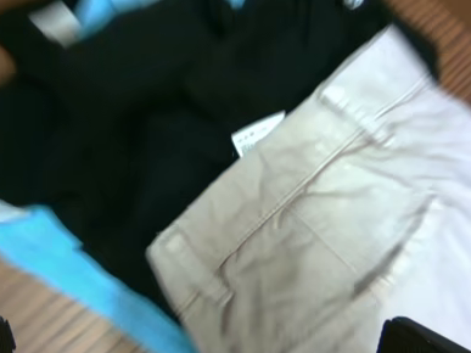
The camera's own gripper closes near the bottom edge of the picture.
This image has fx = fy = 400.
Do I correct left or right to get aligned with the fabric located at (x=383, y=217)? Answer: right
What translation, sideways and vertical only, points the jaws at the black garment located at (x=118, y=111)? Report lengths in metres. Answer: 0.045 meters left, then 0.020 meters up
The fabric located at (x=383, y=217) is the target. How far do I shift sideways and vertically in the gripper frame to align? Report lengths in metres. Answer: 0.110 meters right, then 0.038 meters down
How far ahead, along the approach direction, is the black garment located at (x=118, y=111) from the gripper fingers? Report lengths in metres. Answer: 0.154 meters
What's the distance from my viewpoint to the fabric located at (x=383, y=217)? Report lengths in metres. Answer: 0.231 meters
